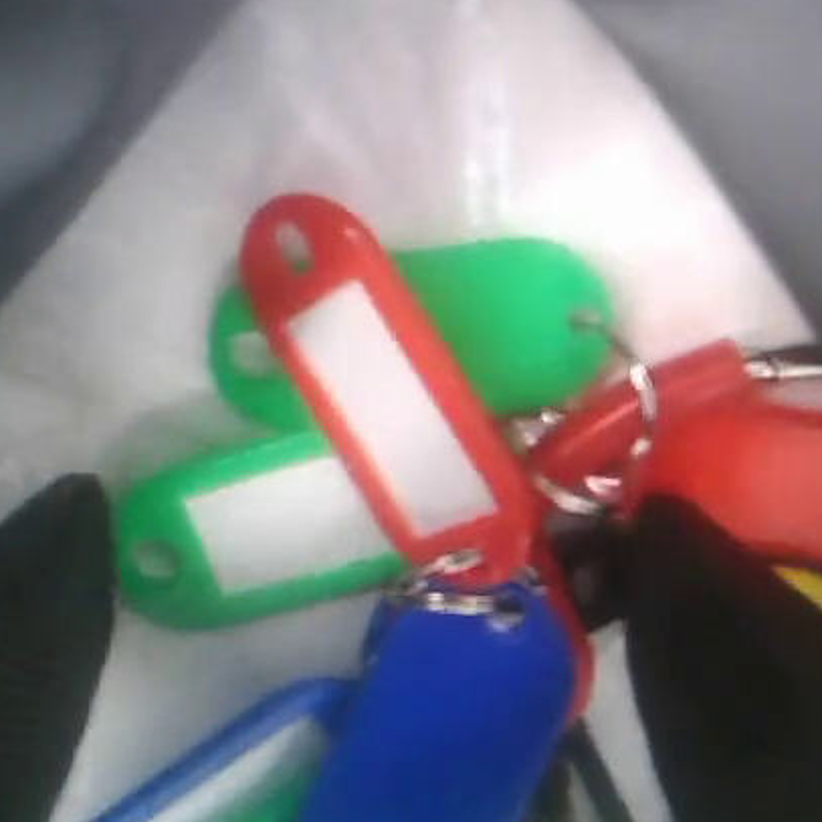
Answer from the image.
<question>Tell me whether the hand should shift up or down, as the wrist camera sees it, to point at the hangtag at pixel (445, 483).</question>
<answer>up</answer>
